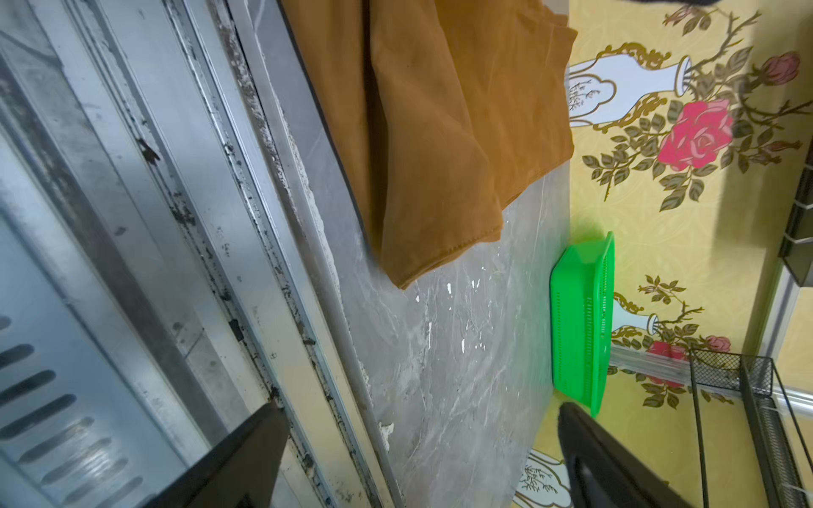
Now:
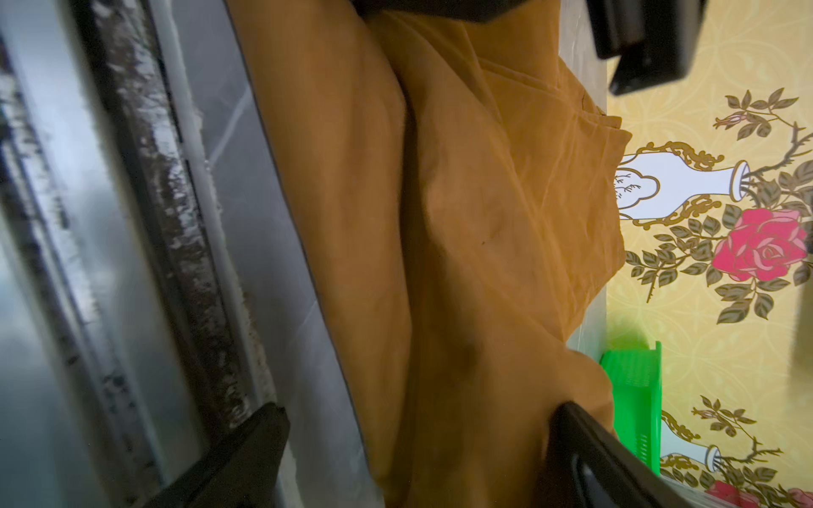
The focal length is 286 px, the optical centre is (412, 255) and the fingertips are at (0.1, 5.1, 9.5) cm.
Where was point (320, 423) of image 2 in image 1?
[334, 207]
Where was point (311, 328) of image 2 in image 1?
[322, 145]
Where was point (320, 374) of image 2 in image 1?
[330, 175]
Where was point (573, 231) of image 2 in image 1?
[519, 119]
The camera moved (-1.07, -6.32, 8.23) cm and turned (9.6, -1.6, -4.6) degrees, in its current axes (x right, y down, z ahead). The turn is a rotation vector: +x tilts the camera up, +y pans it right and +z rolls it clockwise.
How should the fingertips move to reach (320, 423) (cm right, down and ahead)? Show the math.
Match in image 1: (334, 207)
Lens distortion: small, but non-square pixels can throw off triangulation
Depth by eye ≈ 11.0 cm
Right of the camera ≈ -3.6 cm
Down from the camera ≈ 6.1 cm
From the fingertips = (right, down, depth) - fingertips = (-3.6, 6.1, 11.0) - (0.1, 5.1, 9.5) = (-3.7, 1.0, 1.5) cm
Would the fingertips close on that exact spot? maybe
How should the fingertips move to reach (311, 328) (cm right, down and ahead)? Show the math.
Match in image 1: (322, 145)
Lens distortion: small, but non-square pixels can throw off triangulation
Depth by eye ≈ 10.6 cm
Right of the camera ≈ -3.8 cm
Down from the camera ≈ 2.5 cm
From the fingertips = (right, down, depth) - fingertips = (-3.8, 2.5, 10.6) - (0.1, 5.1, 9.5) = (-3.9, -2.6, 1.1) cm
Would the fingertips close on that exact spot? no
